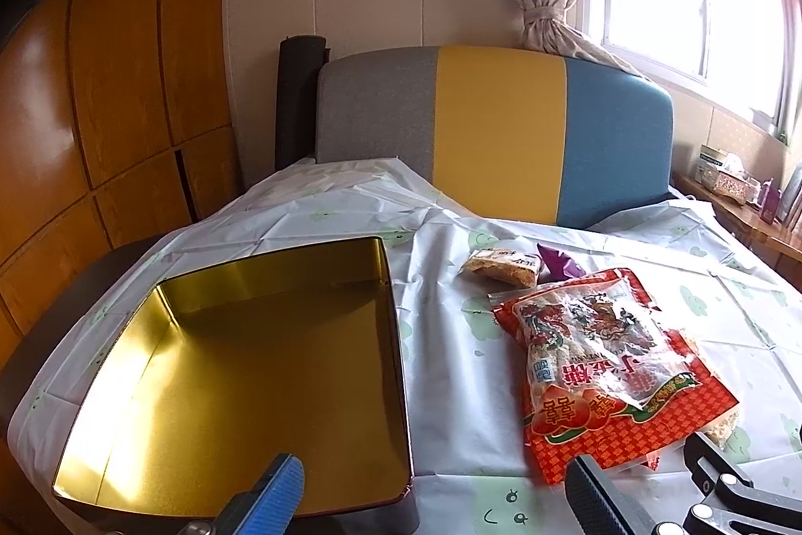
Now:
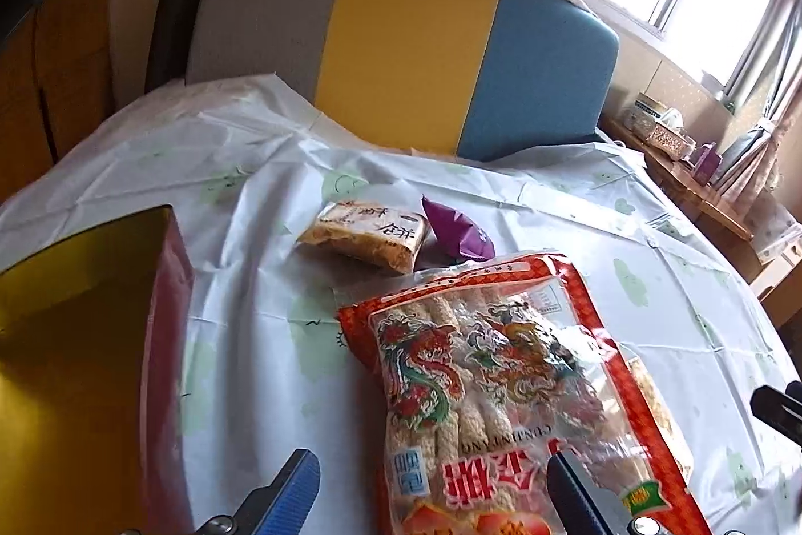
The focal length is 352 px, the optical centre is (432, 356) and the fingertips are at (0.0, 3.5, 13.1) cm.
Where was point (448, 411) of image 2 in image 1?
[563, 343]
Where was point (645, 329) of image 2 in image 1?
[705, 330]
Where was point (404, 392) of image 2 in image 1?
[538, 333]
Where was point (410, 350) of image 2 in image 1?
[539, 316]
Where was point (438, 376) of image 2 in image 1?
[556, 327]
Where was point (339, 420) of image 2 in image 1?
[497, 360]
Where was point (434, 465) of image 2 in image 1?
[556, 367]
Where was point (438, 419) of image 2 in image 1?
[557, 346]
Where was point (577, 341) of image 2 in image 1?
[637, 309]
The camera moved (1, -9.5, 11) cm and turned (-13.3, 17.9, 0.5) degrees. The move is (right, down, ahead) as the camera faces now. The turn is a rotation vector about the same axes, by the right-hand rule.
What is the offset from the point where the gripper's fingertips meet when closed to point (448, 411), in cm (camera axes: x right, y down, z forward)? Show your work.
In image 1: (563, 343)
Lens distortion: small
Without the rotation = (563, 343) rotated by (13.3, -17.9, -0.5) degrees = (449, 261)
Parallax in y = 261 - 411 = -150 px
Pixels from centre = 261 - 356 = -95 px
Depth = (focal length * move down - pixels from centre * move ahead) / parallax = (352 * (-9.5) - (-95) * 11) / (-150) = (-3344 - (-1045)) / (-150) = -2299 / (-150) = 15.3 cm
Right of the camera = (x - centre x) * depth / focal length = (448 - 432) * 15.3 / 352 = 0.7 cm
Down from the camera = (y - centre y) * depth / focal length = (411 - 356) * 15.3 / 352 = 2.4 cm
Offset = (right, down, depth) - fingertips = (0.7, 2.4, 15.3) - (0.0, 3.5, 13.1) = (0.7, -1.1, 2.2) cm
Would the fingertips close on that exact spot? no
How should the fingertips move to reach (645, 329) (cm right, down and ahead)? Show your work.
In image 1: (705, 330)
Lens distortion: too large to triangulate
Estimated depth ~ 29.2 cm
Right of the camera ~ 20.4 cm
Down from the camera ~ -2.6 cm
Offset = (right, down, depth) - fingertips = (20.4, -2.6, 29.2) - (0.0, 3.5, 13.1) = (20.4, -6.1, 16.1) cm
Would the fingertips close on that exact spot? no
